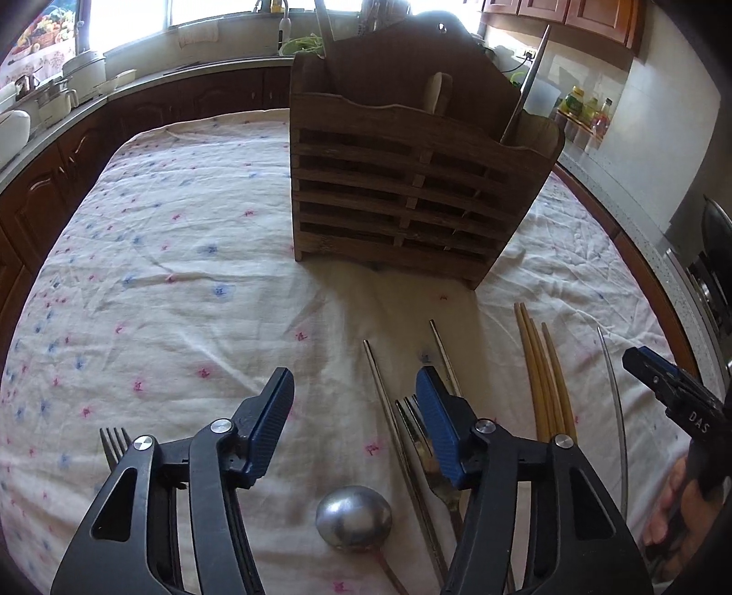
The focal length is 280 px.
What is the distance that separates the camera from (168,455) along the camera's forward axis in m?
0.06

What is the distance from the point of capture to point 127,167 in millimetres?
266

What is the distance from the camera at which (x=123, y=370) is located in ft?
0.42

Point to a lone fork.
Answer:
(112,442)

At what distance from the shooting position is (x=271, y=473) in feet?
0.37

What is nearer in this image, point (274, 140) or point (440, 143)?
point (440, 143)

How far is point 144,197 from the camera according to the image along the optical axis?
0.748 feet

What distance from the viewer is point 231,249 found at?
195mm

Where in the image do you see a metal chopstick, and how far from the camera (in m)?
[388, 412], 0.141 m

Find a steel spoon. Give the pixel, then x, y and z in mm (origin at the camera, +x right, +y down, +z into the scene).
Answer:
(354,517), at (1, 103, 105)

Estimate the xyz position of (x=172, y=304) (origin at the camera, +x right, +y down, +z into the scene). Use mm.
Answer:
(-118, 3, 160)

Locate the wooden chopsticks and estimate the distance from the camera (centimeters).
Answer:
[544, 371], 16.5 centimeters

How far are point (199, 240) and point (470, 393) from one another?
0.22 m

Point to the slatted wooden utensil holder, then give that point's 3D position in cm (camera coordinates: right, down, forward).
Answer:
[411, 192], at (3.3, -6.0, 14.8)

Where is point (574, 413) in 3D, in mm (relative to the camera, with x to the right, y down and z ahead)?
(165, 84, 148)

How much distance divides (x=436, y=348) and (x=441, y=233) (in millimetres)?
73

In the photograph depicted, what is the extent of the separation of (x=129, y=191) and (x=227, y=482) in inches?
13.21

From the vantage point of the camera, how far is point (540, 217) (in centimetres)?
30.1

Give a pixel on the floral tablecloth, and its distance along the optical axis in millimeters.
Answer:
[183, 256], 185 millimeters

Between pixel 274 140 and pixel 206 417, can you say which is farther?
pixel 274 140

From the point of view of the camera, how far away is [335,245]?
0.19m

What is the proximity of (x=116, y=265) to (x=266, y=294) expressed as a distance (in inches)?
5.54
